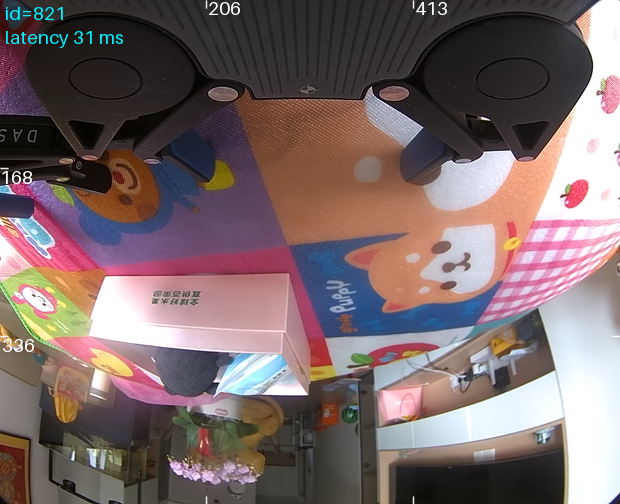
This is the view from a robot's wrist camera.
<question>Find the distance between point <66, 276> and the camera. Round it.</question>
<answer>Around 27 cm.</answer>
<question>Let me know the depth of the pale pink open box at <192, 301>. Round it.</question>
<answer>Around 22 cm.</answer>
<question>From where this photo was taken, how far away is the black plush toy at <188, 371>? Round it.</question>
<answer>Around 27 cm.</answer>
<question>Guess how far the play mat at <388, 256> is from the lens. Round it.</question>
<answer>Around 22 cm.</answer>
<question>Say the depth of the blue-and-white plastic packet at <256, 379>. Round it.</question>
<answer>Around 26 cm.</answer>
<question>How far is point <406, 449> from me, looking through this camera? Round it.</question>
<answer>Around 151 cm.</answer>
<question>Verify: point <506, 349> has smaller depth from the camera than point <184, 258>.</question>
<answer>Nope.</answer>
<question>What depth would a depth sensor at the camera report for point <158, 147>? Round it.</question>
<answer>Around 8 cm.</answer>
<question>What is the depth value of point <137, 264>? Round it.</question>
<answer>Around 23 cm.</answer>
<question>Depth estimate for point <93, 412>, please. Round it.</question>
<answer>Around 146 cm.</answer>
